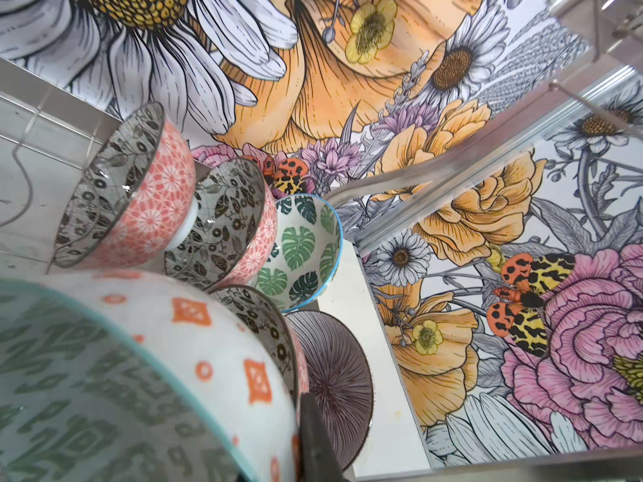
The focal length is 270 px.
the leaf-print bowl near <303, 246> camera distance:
314mm
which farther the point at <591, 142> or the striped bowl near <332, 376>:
the point at <591, 142>
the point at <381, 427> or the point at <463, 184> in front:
the point at <381, 427>
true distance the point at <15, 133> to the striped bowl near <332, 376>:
300mm
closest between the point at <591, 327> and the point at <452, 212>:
the point at <591, 327>
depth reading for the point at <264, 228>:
195mm
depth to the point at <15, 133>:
172mm
